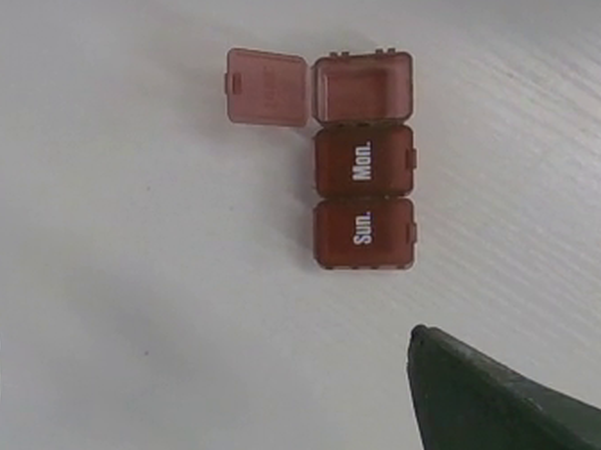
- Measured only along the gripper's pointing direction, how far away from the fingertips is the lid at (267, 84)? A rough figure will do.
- 6 inches
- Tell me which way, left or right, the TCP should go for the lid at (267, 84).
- right
